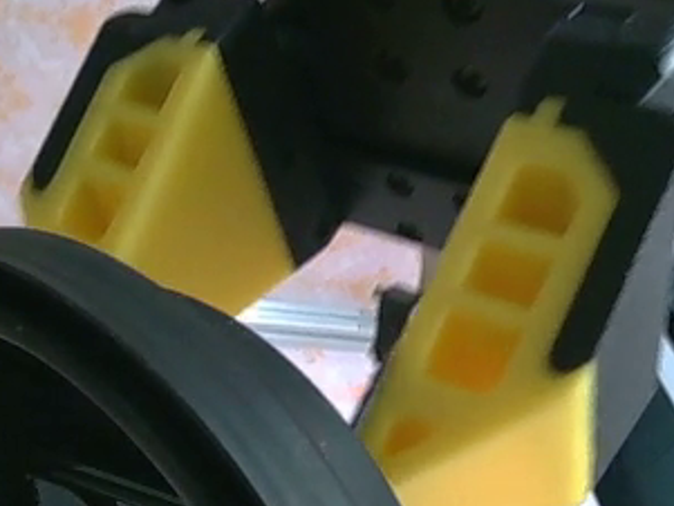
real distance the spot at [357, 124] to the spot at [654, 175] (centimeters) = 7.5
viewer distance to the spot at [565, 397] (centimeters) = 10.4
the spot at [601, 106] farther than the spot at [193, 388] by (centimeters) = 4.7
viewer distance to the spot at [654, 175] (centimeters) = 10.9
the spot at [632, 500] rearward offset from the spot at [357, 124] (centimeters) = 284.1
